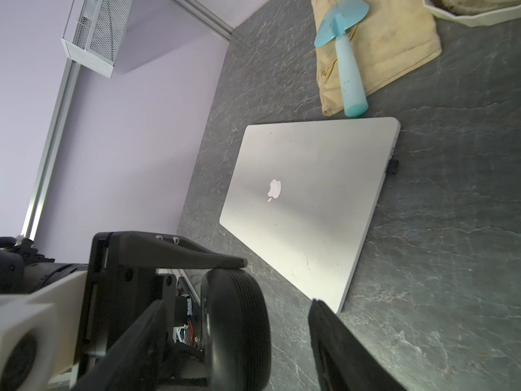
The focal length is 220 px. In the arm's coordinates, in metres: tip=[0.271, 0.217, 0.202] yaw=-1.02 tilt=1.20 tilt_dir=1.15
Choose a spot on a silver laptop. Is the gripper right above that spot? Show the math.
Silver laptop: at (309, 175)
Spot straight below the gripper: (413, 305)
Offset right in the picture ≈ -0.079 m
Offset up in the picture ≈ 0.150 m
Picture right, in the arm's axes = (cos(yaw), sin(yaw)) = (cos(-1.02), sin(-1.02)) = (0.523, -0.852)
Picture up, in the arm's axes = (-sin(yaw), cos(yaw)) = (0.852, 0.523)
Move = offset right * picture right + offset up * picture up = -0.079 * (0.523, -0.852) + 0.150 * (0.852, 0.523) = (0.086, 0.146) m
Goal = tip + move = (0.271, 0.217) + (0.086, 0.146) = (0.357, 0.363) m
Distance to move = sqrt(0.086^2 + 0.146^2) = 0.169 m
Lined up (within 0.02 m)? 0.169 >= 0.02, so no
